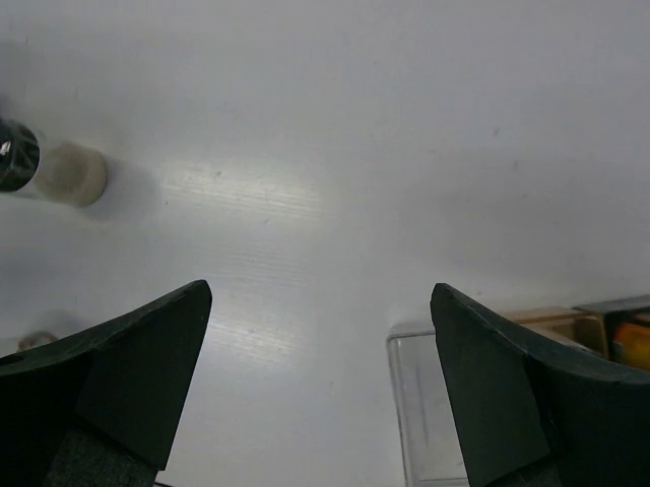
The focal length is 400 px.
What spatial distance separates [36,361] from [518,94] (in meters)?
0.404

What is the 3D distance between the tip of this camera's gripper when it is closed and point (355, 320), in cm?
24.0

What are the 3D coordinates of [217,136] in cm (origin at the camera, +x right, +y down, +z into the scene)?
(-11.7, -10.6, 40.3)

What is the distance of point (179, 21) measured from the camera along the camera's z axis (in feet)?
1.351

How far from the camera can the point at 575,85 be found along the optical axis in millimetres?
362

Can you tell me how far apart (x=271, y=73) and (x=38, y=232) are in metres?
0.303

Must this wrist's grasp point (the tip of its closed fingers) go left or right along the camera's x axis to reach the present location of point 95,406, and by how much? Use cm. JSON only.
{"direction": "left", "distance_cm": 4.3}

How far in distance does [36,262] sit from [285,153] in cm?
29.5

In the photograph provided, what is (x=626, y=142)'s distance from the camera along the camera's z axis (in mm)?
355

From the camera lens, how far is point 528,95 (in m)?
0.367

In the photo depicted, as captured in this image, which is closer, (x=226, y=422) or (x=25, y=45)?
(x=226, y=422)

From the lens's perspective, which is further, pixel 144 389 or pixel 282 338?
pixel 282 338

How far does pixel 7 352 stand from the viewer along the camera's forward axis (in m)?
0.426

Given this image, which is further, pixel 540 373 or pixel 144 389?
pixel 144 389

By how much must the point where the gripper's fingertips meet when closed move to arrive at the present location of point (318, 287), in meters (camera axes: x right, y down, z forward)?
(-0.009, 0.026, 0.237)

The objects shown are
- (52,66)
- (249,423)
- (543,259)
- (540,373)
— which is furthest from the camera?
(52,66)

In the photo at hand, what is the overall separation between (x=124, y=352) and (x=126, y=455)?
2.5cm

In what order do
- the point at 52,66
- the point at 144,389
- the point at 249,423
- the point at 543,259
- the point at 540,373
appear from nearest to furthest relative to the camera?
the point at 540,373, the point at 144,389, the point at 543,259, the point at 249,423, the point at 52,66

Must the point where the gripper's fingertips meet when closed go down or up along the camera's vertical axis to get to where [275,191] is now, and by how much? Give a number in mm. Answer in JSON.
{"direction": "up", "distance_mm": 68}

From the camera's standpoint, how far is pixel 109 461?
0.085 metres

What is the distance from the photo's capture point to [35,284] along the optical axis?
0.424 metres

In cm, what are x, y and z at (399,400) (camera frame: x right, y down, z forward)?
(6.2, 14.9, 37.3)

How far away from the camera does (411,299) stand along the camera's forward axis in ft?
1.230

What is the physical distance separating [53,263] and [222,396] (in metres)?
0.232

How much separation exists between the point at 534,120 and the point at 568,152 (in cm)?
4.2

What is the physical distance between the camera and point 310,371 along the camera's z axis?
1.262 feet

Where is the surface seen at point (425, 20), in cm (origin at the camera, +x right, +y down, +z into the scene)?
(8.8, -21.1, 37.9)
